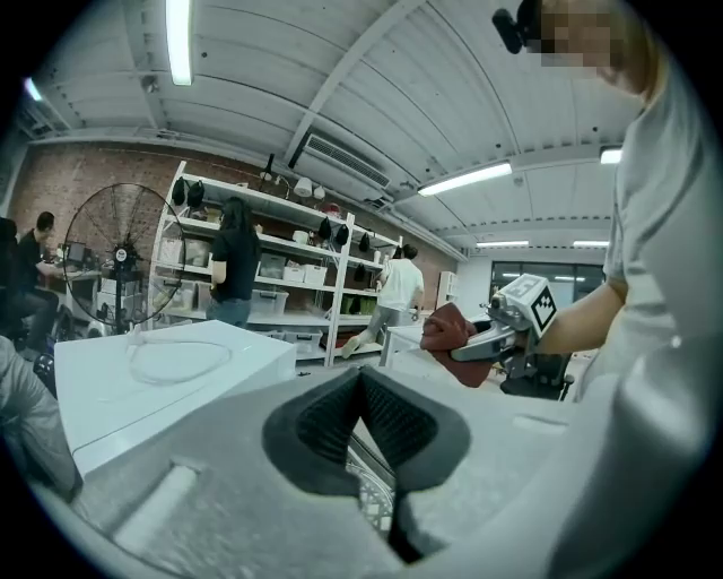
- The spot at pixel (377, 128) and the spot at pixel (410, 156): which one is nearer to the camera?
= spot at pixel (377, 128)
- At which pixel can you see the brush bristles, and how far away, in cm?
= not in view
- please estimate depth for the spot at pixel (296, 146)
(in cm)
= 168
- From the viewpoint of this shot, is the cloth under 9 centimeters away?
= nope
